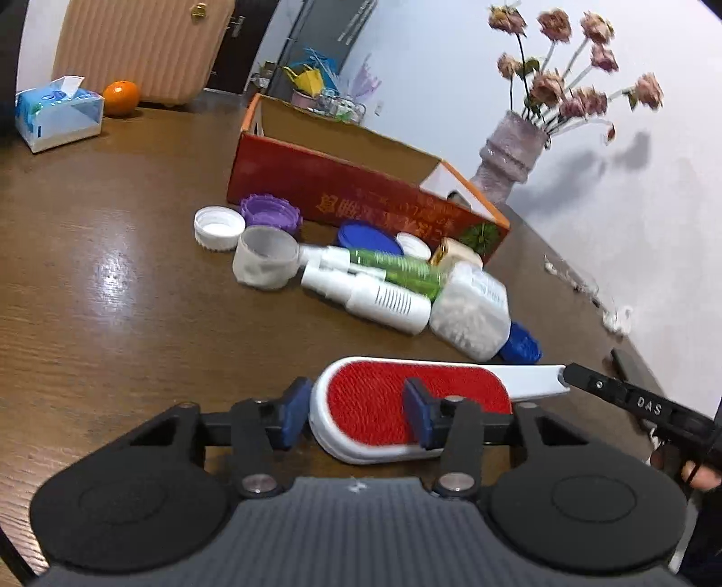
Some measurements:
> Can you tell if the spot at 565,177 is more than 50 cm away from the camera?
Yes.
> Can you tell if the spot at 392,259 is more than 20 cm away from the camera?
Yes.
> Can you tell if the spot at 474,305 is more than 20 cm away from the camera?
Yes.
> Can you tell if the spot at 564,239 is more than 47 cm away from the camera?
Yes.
> Can you tell if the spot at 572,268 is more than 100 cm away from the camera?
No.
